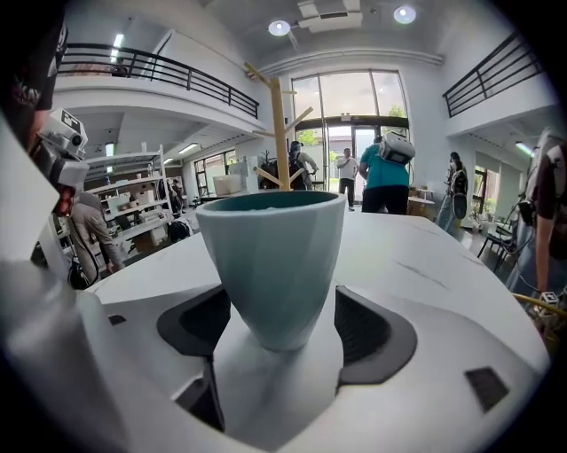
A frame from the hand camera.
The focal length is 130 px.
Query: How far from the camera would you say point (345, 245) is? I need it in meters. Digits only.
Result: 0.25
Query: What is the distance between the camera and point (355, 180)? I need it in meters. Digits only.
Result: 3.35
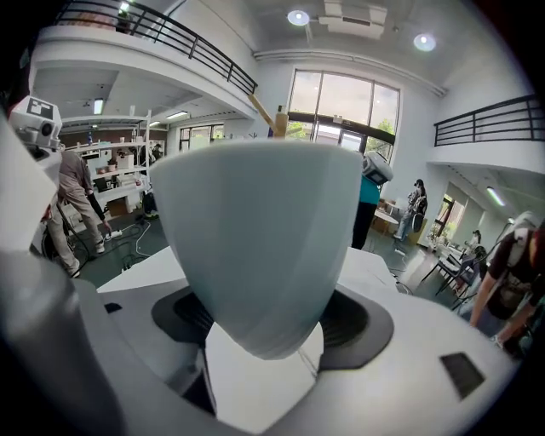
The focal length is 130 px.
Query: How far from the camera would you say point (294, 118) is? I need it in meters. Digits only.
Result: 3.37
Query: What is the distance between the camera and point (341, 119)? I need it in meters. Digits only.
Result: 2.95
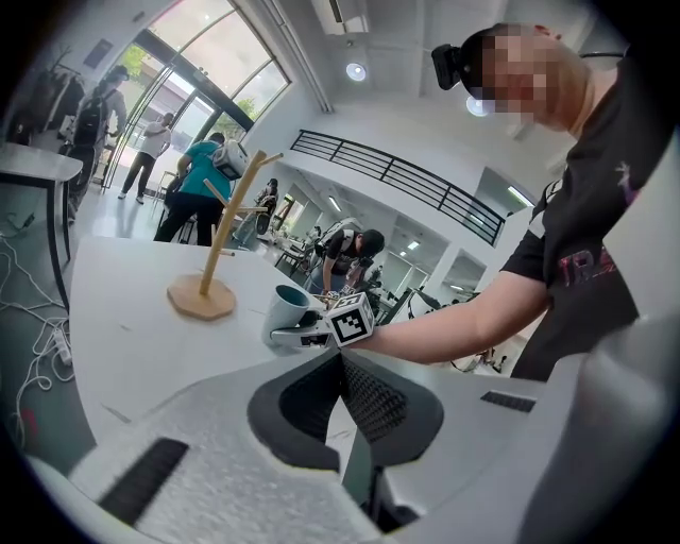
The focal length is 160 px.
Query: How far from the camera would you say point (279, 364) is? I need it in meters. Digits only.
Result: 0.08
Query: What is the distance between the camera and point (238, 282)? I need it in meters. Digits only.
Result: 0.45
